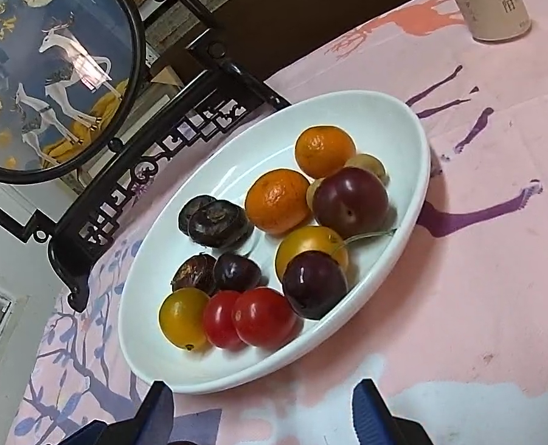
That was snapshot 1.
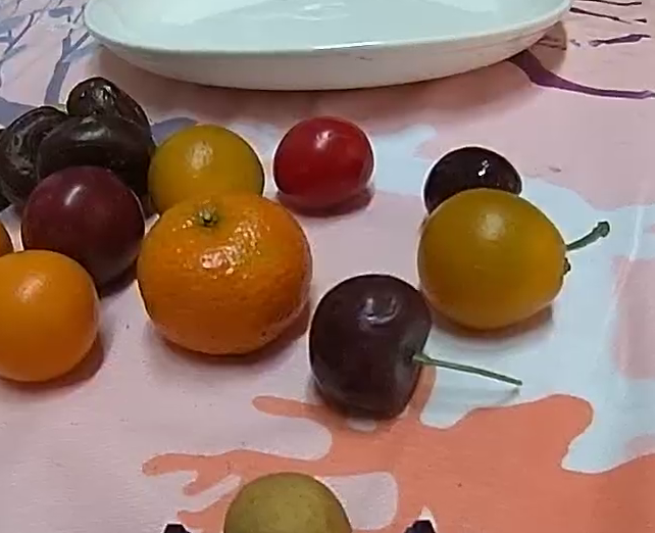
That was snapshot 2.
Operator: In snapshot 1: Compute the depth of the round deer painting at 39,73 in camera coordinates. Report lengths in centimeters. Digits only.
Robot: 38.1
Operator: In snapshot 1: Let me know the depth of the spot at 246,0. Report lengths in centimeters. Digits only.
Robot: 98.3
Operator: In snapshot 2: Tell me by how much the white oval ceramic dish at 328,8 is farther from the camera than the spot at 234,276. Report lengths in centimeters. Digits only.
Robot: 19.8
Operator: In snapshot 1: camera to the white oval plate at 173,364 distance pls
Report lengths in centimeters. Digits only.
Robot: 21.9
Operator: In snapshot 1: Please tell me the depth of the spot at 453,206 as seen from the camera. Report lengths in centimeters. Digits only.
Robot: 18.6
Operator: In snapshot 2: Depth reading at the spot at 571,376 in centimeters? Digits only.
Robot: 15.0
